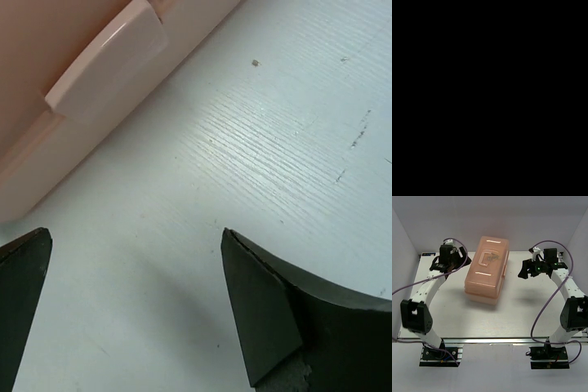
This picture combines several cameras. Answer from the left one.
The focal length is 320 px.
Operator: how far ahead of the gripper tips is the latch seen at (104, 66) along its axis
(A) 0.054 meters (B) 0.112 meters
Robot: (B)
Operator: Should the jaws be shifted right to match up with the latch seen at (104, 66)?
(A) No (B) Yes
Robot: (A)
